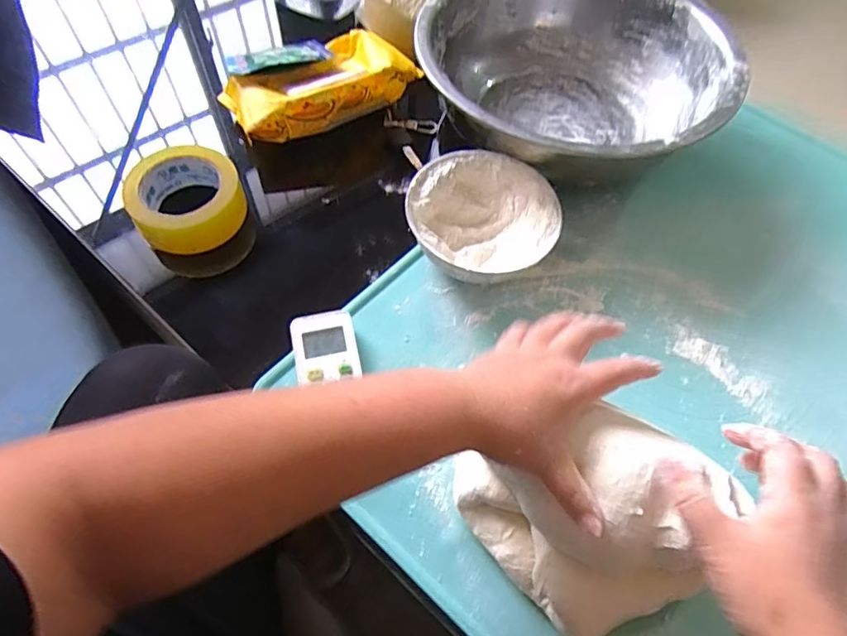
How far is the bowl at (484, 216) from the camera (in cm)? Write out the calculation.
Endpoints: (405, 216), (563, 216)
Physical size ≈ 15.6 cm
Apparent size = 563 - 405 = 158 px
Focal length ≈ 530 px
Depth = focal length * physical size / apparent size = 530 * 15.6 / 158 = 52.3 cm
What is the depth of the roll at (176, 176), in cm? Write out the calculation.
Endpoints: (122, 200), (246, 200)
Physical size ≈ 12.4 cm
Apparent size = 246 - 122 = 124 px
Depth = focal length * physical size / apparent size = 530 * 12.4 / 124 = 53.0 cm
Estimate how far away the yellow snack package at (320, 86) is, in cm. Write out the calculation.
Endpoints: (235, 121), (405, 55)
Physical size ≈ 21.0 cm
Apparent size = sqrt((405 - 235)^2 + (121 - 55)^2) = 182 px
Depth = focal length * physical size / apparent size = 530 * 21.0 / 182 = 61.2 cm
